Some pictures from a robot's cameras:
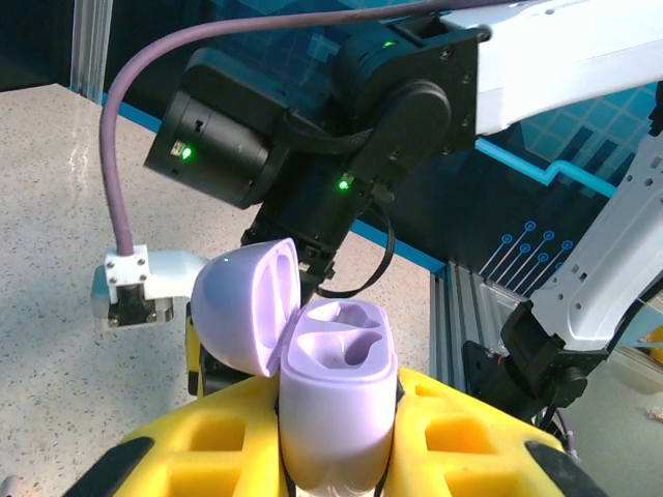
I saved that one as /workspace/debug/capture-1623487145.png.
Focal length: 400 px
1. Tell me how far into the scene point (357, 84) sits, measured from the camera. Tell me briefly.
Close to 7.6 in.
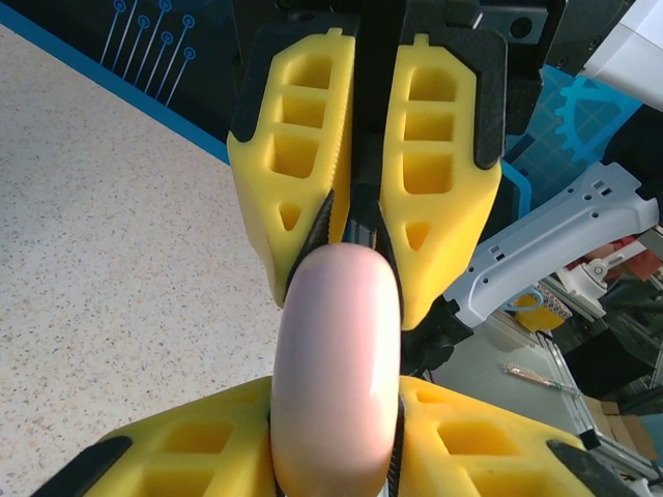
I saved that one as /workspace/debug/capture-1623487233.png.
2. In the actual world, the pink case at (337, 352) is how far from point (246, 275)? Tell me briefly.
Estimated: 17.3 in.
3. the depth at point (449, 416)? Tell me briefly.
About 2.7 in from the camera.
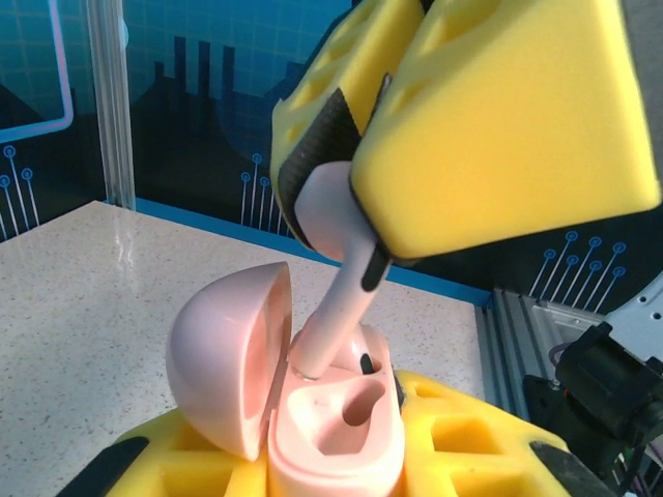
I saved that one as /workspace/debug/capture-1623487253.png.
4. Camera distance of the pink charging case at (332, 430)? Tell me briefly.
Approximately 2.5 in.
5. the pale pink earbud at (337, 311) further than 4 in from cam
No.
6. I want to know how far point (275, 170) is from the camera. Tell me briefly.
Depth: 2.7 in.
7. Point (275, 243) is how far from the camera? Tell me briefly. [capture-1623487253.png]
Roughly 28.8 in from the viewpoint.
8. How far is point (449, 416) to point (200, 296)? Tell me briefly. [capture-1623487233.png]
Just about 15.4 in.
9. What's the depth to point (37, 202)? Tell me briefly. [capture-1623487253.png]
Approximately 25.0 in.
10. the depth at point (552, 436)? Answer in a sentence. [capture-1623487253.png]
I'd estimate 2.4 in.
